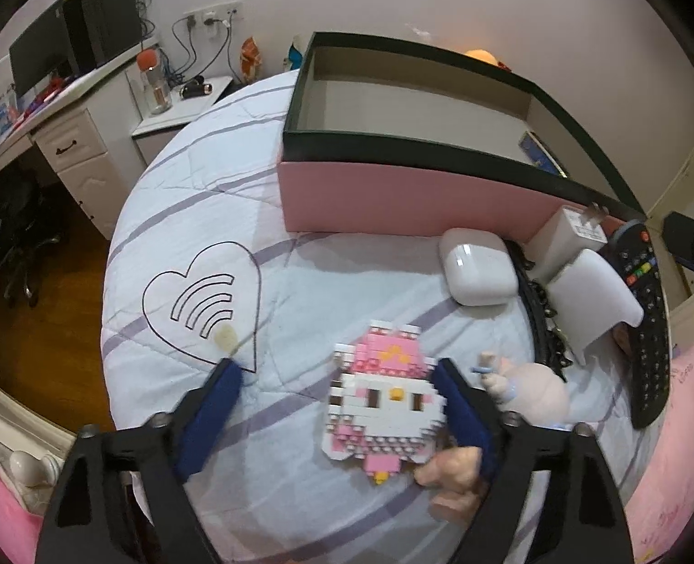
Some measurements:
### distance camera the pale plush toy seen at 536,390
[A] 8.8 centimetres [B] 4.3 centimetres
[A] 8.8 centimetres

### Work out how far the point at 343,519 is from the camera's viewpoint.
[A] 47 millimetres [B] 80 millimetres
[B] 80 millimetres

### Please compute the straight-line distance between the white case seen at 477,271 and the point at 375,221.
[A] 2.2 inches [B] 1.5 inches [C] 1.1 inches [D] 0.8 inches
[A] 2.2 inches

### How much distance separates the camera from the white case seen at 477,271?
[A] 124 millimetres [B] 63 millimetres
[A] 124 millimetres

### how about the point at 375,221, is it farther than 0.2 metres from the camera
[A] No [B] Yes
[A] No

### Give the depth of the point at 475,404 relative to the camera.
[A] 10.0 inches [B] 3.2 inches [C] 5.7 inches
[B] 3.2 inches

